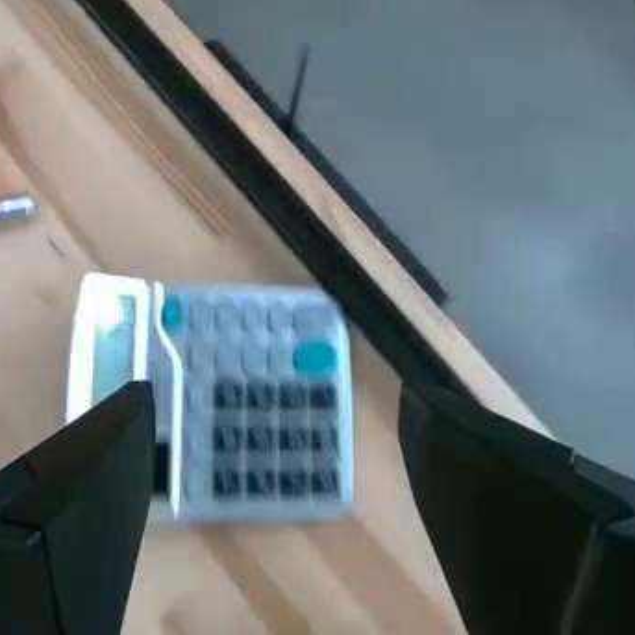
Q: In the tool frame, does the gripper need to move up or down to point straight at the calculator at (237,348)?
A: Down.
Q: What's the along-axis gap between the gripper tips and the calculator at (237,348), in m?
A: 0.196 m.
